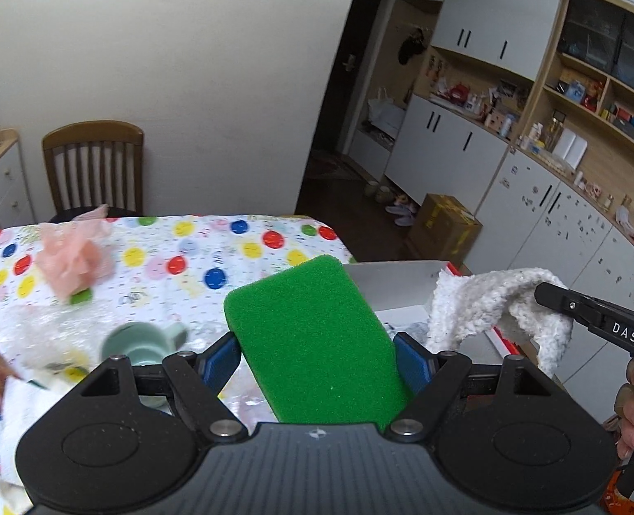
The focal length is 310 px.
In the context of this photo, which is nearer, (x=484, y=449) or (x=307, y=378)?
(x=484, y=449)

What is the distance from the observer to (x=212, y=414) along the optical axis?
0.207 feet

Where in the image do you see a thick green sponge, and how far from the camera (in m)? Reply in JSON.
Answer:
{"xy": [315, 343], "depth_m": 0.138}

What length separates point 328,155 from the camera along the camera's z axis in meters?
3.081

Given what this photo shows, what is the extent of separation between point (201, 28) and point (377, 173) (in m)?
2.160

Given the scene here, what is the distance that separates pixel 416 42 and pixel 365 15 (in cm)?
55.9

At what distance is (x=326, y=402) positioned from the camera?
123 millimetres

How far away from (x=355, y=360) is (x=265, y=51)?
3.867ft

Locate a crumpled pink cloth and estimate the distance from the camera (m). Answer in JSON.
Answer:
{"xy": [73, 261], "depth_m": 0.332}

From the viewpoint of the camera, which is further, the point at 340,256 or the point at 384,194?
the point at 384,194

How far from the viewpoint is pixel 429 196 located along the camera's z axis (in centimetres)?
185.8

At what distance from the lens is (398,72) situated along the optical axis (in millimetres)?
2589

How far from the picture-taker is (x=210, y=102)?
100.9 cm

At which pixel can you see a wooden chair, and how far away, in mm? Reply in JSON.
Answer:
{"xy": [93, 166], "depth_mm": 921}

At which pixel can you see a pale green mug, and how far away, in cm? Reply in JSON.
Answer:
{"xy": [142, 343], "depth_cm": 30.4}

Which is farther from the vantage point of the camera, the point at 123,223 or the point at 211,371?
the point at 123,223

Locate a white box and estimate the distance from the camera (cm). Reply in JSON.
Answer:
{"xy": [402, 277], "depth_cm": 46.7}

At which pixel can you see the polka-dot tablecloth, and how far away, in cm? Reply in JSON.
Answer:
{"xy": [221, 253], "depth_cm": 51.7}

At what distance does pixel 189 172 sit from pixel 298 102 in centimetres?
53.1

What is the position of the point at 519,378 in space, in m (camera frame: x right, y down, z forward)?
(0.064, 0.038, 0.077)

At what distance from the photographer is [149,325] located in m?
0.295

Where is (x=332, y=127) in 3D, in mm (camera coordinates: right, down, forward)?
(156, -1336, 2982)

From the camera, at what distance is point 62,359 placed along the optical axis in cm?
26.5
